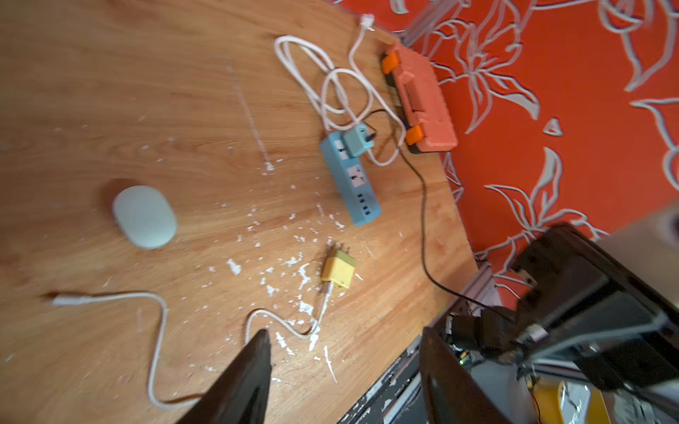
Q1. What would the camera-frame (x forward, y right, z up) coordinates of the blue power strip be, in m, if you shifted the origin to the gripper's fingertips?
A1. (0.316, 0.016, 0.088)

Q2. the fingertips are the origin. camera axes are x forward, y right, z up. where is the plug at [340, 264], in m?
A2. (0.261, -0.004, -0.032)

